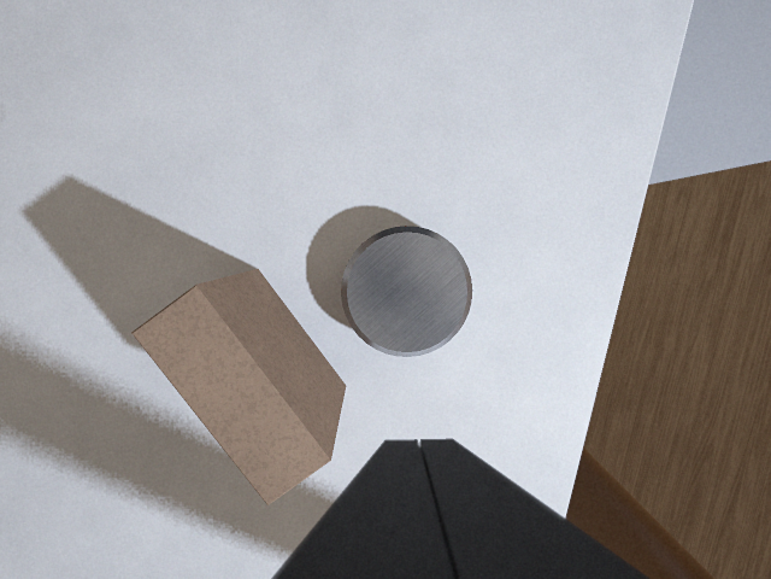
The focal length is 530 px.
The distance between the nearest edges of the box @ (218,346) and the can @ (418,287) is 3.2 cm.
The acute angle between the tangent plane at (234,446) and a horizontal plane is 0 degrees.
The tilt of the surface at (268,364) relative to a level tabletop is 90 degrees.
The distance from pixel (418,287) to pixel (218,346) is 13.9 cm.
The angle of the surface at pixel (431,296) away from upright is 90 degrees.
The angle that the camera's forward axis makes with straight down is 6 degrees.
